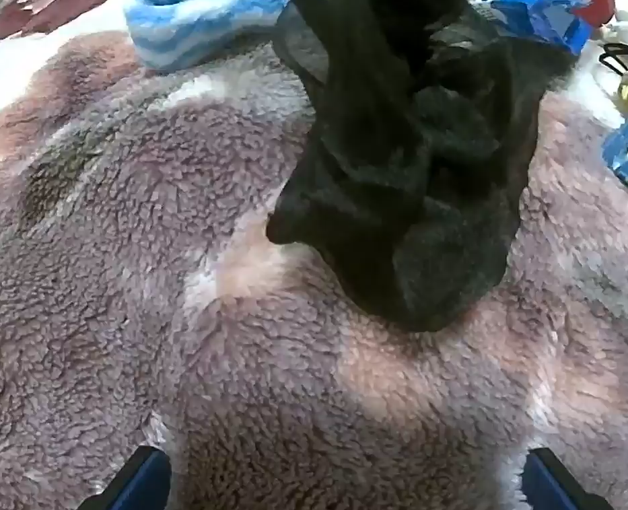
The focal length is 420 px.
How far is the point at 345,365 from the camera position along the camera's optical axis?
0.088m

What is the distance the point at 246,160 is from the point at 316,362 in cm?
5.7

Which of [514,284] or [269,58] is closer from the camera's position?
[514,284]

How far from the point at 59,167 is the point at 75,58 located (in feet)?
0.310

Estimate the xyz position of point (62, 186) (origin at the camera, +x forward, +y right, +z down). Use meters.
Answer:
(0.114, -0.079, -0.025)

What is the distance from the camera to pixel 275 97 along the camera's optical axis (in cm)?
11.8

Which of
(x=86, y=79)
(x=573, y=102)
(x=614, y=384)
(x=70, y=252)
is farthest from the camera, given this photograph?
(x=86, y=79)

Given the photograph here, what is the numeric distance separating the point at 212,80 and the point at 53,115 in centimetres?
6.9

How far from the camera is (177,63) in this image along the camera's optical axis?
136 millimetres

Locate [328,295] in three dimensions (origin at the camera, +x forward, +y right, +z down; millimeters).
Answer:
(96, 3, 9)

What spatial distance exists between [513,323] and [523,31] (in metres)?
0.106

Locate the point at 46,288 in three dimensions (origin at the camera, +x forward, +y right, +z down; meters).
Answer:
(0.098, -0.074, 0.005)

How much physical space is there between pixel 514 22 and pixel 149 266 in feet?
0.452

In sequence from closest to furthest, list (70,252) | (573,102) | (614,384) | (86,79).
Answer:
1. (614,384)
2. (70,252)
3. (573,102)
4. (86,79)

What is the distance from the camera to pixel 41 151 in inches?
4.86

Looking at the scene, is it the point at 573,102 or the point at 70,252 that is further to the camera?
the point at 573,102

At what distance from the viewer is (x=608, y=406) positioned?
0.249 ft

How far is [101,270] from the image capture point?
10.1cm

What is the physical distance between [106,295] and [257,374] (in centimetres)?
4.6

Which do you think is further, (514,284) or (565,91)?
(565,91)

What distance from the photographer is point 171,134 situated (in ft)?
0.376

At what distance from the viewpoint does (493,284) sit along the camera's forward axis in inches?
3.68

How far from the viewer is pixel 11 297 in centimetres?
9.5
